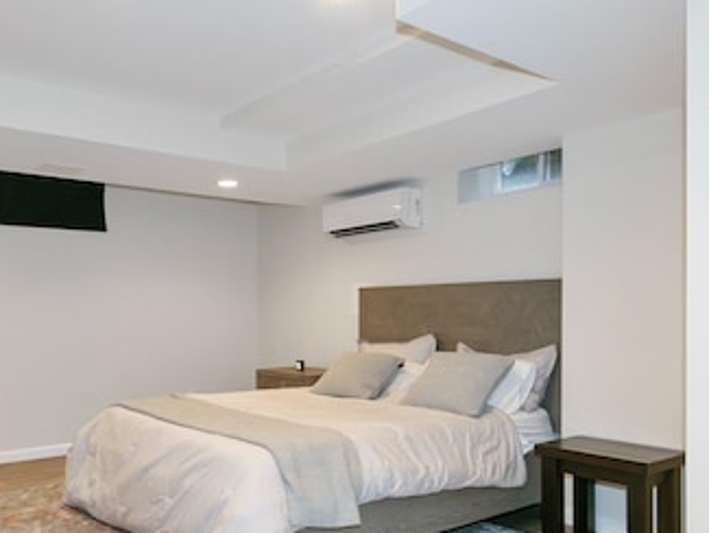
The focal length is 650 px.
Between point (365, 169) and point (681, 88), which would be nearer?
point (681, 88)

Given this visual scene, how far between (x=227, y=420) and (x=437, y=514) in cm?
117

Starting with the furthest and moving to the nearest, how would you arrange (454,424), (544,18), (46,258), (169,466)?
(46,258)
(454,424)
(169,466)
(544,18)

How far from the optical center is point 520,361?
13.4 feet

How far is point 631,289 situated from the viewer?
374 centimetres

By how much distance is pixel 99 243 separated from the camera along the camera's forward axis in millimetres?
5466

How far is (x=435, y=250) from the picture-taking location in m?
4.98

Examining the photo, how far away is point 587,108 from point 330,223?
2.44m

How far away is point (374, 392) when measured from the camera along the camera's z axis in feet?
14.1

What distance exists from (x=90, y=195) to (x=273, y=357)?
7.77 ft

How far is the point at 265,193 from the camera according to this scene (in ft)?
18.0

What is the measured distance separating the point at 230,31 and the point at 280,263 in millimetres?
3611

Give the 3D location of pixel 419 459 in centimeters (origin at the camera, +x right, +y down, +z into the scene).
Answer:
(30, 95, 317)

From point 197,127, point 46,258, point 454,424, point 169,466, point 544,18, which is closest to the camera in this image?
point 544,18

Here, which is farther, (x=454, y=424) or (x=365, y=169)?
(x=365, y=169)

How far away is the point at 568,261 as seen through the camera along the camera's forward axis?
4.02 meters

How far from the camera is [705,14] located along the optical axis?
2193 millimetres

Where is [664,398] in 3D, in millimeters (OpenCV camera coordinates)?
(1563, 696, 3584)

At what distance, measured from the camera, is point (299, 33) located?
9.99ft

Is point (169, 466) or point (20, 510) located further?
point (20, 510)

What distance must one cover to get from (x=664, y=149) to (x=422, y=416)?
6.06ft

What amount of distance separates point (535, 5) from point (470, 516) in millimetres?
2493

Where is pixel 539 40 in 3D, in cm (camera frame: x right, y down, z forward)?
(67, -83, 262)
